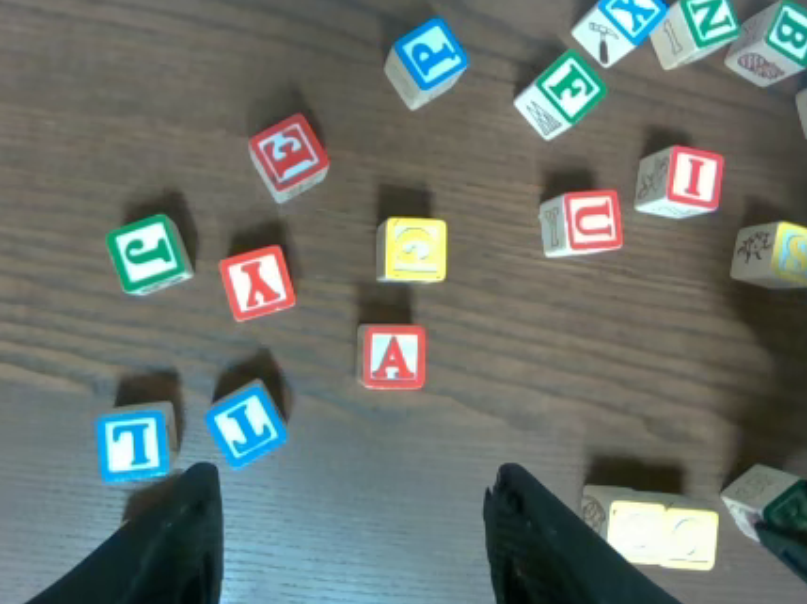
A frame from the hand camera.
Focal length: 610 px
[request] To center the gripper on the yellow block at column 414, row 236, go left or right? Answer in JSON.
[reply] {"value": "right"}
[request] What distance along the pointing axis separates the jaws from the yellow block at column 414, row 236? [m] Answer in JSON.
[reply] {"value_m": 0.209}
